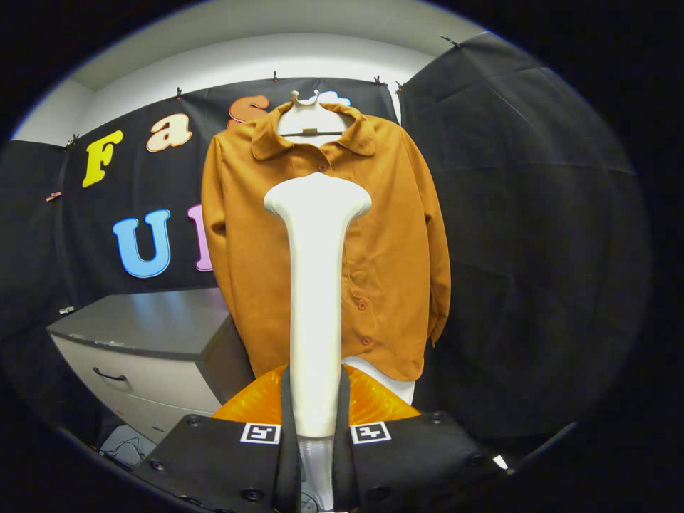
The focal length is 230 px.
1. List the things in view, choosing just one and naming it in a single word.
Drawers
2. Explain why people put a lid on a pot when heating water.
A lid traps heat and steam, so the water boils faster.
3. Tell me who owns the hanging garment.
I can't tell who owns it from a photo.
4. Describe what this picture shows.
A gripper holds a white object with a flared top in front of a hanging collared garment, with a chest of drawers and colorful letters on a black curtain behind.
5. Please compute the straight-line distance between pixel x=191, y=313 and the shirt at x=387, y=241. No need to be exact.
39 centimetres
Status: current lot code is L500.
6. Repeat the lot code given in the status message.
Lot code L500.
